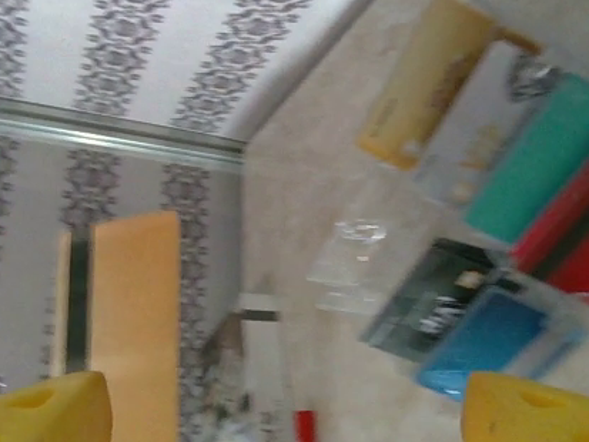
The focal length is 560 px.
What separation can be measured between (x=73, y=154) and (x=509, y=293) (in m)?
0.652

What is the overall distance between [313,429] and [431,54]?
0.387 meters

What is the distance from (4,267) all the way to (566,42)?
0.658 meters

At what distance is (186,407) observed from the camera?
2.417 ft

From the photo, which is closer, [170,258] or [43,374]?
[170,258]

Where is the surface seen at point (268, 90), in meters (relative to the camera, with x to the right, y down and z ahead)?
(-0.034, -0.170, 0.724)

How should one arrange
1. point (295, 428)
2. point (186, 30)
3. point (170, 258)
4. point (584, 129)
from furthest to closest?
point (186, 30)
point (295, 428)
point (584, 129)
point (170, 258)

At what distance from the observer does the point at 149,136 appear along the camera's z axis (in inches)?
31.74

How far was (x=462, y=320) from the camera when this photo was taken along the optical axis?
30.1 centimetres

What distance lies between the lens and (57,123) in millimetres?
753

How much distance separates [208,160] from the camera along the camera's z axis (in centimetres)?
84.3

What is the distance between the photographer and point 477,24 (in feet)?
0.819

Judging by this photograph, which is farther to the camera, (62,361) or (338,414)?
(338,414)

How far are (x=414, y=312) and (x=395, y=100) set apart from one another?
0.121 meters

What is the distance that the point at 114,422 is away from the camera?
0.131m

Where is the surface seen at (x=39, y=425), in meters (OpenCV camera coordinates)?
(-0.032, 0.026, 0.072)

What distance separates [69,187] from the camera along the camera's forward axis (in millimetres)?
756

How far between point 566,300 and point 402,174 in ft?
0.332

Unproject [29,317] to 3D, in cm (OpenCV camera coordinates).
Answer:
(-32.7, 11.8, 68.9)

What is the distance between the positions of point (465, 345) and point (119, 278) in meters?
0.227

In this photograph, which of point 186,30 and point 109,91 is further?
point 109,91

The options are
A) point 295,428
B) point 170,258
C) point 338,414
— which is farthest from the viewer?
point 295,428

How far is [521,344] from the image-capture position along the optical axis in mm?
302
